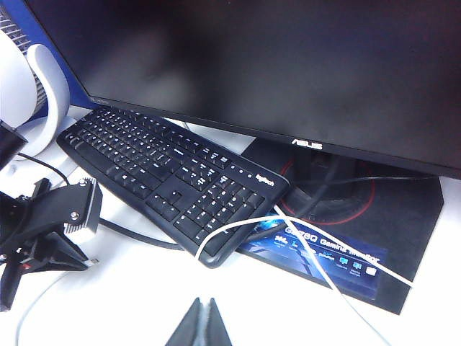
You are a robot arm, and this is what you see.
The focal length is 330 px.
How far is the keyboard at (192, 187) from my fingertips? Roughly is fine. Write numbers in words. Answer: thirty-six centimetres
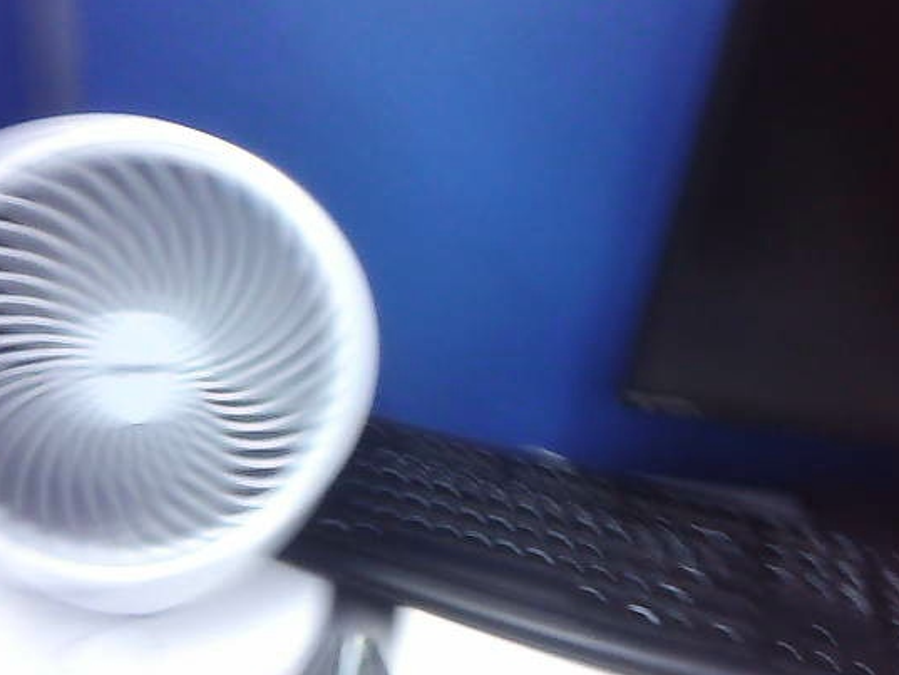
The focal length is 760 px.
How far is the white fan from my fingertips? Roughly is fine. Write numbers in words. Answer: twenty-five centimetres
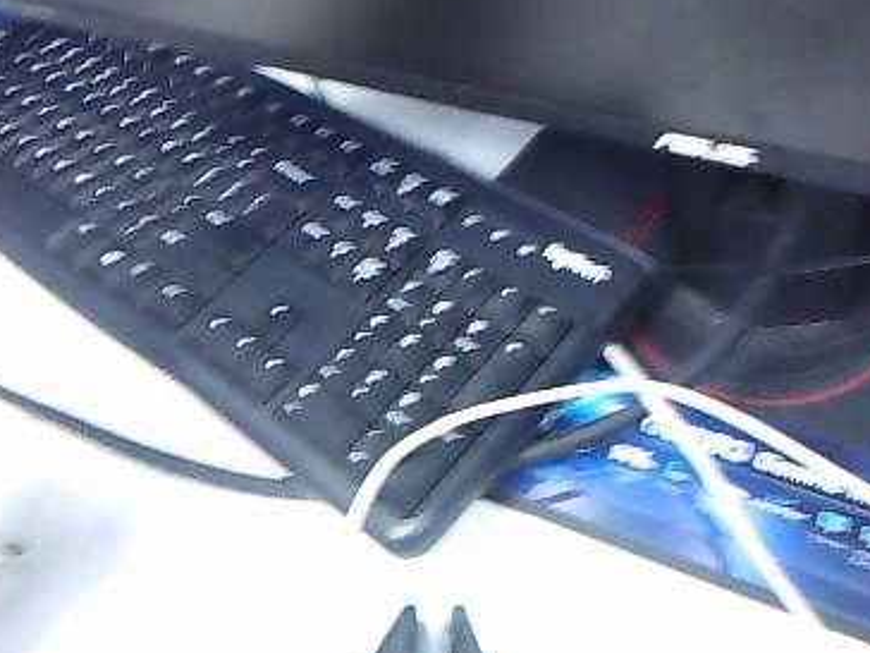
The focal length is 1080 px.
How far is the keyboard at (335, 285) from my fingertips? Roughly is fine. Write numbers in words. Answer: thirty-seven centimetres
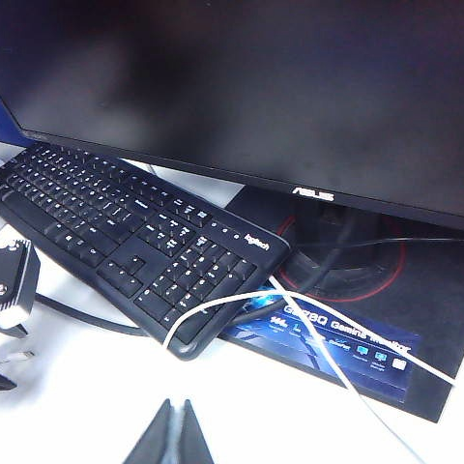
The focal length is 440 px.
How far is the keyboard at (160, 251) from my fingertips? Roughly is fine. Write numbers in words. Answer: thirty-six centimetres
